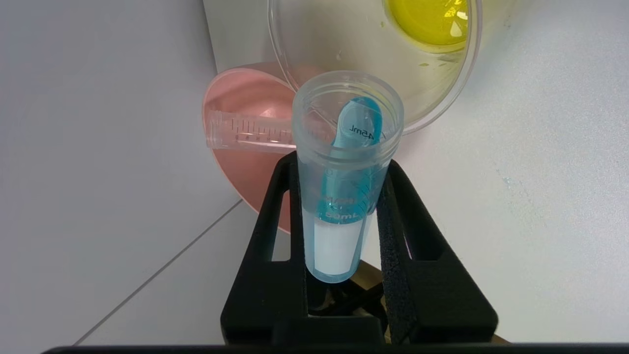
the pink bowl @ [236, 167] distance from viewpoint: 29.5 cm
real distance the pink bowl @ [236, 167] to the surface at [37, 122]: 14.7 cm
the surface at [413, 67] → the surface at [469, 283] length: 18.2 cm
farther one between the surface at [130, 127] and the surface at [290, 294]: The surface at [130, 127]
